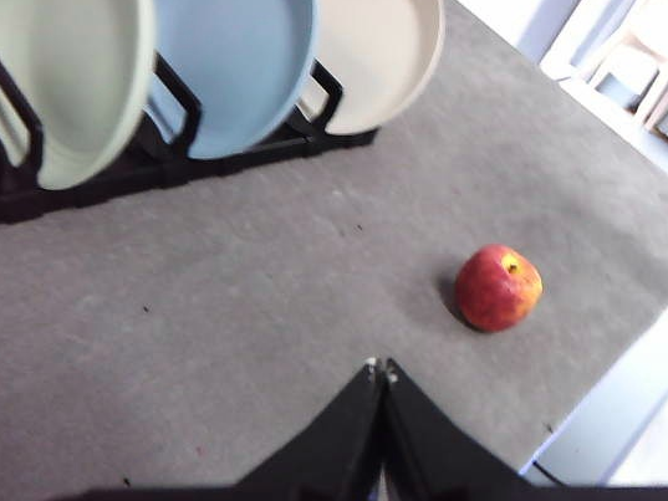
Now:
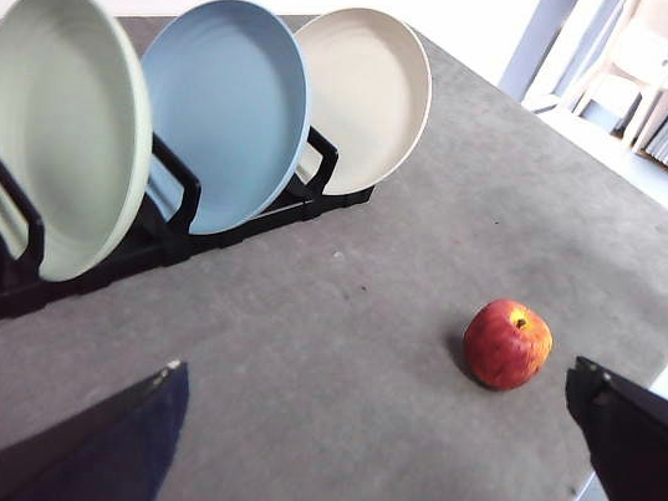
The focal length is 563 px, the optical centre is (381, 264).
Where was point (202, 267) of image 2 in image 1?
[199, 193]
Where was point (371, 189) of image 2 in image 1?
[374, 132]
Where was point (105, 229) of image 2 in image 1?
[104, 139]
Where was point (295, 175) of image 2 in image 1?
[297, 110]
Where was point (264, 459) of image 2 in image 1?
[251, 374]
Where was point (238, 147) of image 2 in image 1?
[241, 73]
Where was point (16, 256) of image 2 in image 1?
[15, 164]
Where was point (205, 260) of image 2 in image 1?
[203, 186]
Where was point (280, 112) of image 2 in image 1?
[285, 39]
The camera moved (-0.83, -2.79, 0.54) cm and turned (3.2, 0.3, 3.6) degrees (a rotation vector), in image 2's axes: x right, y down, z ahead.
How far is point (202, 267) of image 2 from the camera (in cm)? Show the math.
In image 1: (199, 193)
Lens distortion: small
With the camera's turn undone = (199, 193) rotated by (-3.2, -0.3, -3.6) degrees = (194, 236)
Disparity in y = 236 - 267 = -31 px
Pixels from centre = 236 - 264 = -28 px
Depth = (focal length * move down - pixels from centre * move ahead) / disparity = (563 * (-2.79) - (-28) * 0.54) / (-31) = (-1570.77 - (-15.12)) / (-31) = -1555.65 / (-31) = 50.2 cm
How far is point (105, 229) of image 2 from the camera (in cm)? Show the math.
In image 1: (104, 139)
Lens distortion: small
With the camera's turn undone = (104, 139) rotated by (-3.2, -0.3, -3.6) degrees = (97, 189)
Disparity in y = 189 - 229 = -40 px
Pixels from centre = 189 - 264 = -75 px
Depth = (focal length * move down - pixels from centre * move ahead) / disparity = (563 * (-2.79) - (-75) * 0.54) / (-40) = (-1570.77 - (-40.5)) / (-40) = -1530.27 / (-40) = 38.3 cm
